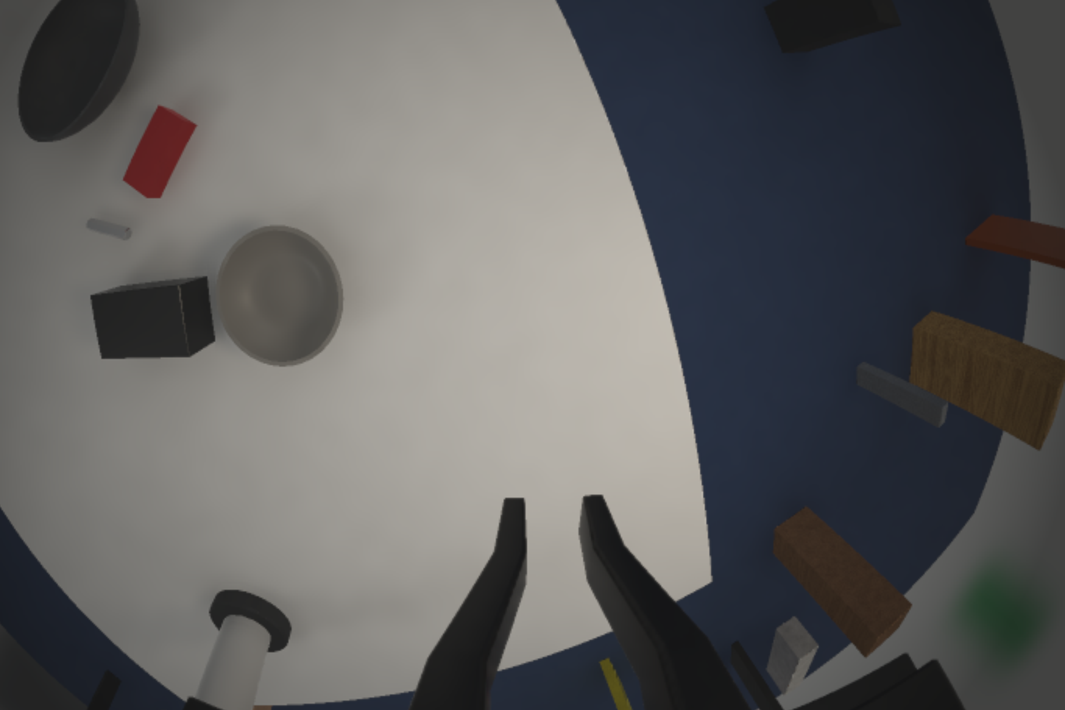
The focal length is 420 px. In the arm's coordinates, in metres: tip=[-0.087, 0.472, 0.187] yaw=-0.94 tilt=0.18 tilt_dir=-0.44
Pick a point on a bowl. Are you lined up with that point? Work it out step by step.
Bowl: pixel (279, 295)
Where the gripper would land: (481, 328)
Offset right in the image ≈ -0.131 m
Offset up in the image ≈ 0.033 m
Image right, in the arm's axes = (cos(yaw), sin(yaw)) = (cos(-0.94), sin(-0.94)) = (0.590, -0.808)
Image up, in the arm's axes = (-sin(yaw), cos(yaw)) = (0.808, 0.590)
Move = offset right × image right + offset up × image up = -0.131 × (0.590, -0.808) + 0.033 × (0.808, 0.590) = (-0.051, 0.125) m
Target = tip + move = (-0.087, 0.472) + (-0.051, 0.125) = (-0.138, 0.597) m
Distance to move = √((-0.051)² + 0.125²) = 0.135 m
Lined up (within 0.02 m)? 0.135 ≥ 0.02, so no
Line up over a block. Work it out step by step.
Block: pixel (153, 319)
Where the gripper would land: (481, 328)
Offset right in the image ≈ -0.214 m
Offset up in the image ≈ 0.031 m
Image right, in the arm's axes = (cos(yaw), sin(yaw)) = (cos(-0.94), sin(-0.94)) = (0.590, -0.808)
Image up, in the arm's axes = (-sin(yaw), cos(yaw)) = (0.808, 0.590)
Move = offset right × image right + offset up × image up = -0.214 × (0.590, -0.808) + 0.031 × (0.808, 0.590) = (-0.101, 0.191) m
Target = tip + move = (-0.087, 0.472) + (-0.101, 0.191) = (-0.188, 0.663) m
Distance to move = √((-0.101)² + 0.191²) = 0.216 m
Lined up before the move (within 0.02 m)? 0.216 ≥ 0.02, so no
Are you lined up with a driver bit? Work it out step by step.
Driver bit: pixel (109, 228)
Where the gripper would land: (481, 328)
Offset right in the image ≈ -0.272 m
Offset up in the image ≈ 0.097 m
Image right, in the arm's axes = (cos(yaw), sin(yaw)) = (cos(-0.94), sin(-0.94)) = (0.590, -0.808)
Image up, in the arm's axes = (-sin(yaw), cos(yaw)) = (0.808, 0.590)
Move = offset right × image right + offset up × image up = -0.272 × (0.590, -0.808) + 0.097 × (0.808, 0.590) = (-0.082, 0.277) m
Target = tip + move = (-0.087, 0.472) + (-0.082, 0.277) = (-0.169, 0.749) m
Distance to move = √((-0.082)² + 0.277²) = 0.289 m
Lined up (within 0.02 m)? 0.289 ≥ 0.02, so no
